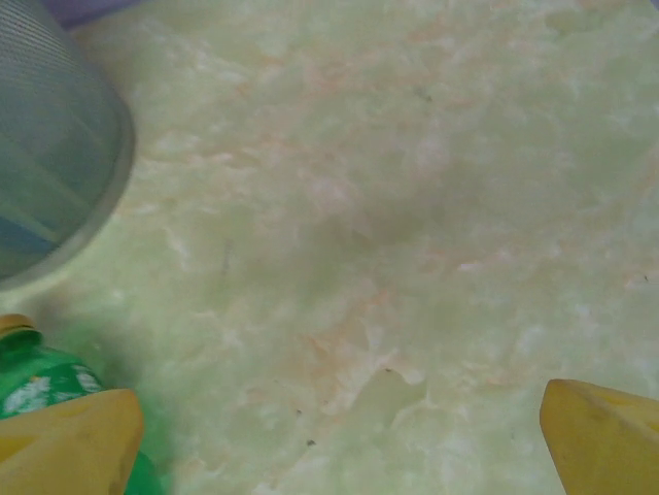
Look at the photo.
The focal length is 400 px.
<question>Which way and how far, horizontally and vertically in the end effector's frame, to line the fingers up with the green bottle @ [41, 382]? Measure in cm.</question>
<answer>Go 16.1 cm to the left and 8.6 cm down.</answer>
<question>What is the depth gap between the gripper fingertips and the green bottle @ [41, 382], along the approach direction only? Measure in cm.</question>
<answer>I'd say 9.8 cm.</answer>
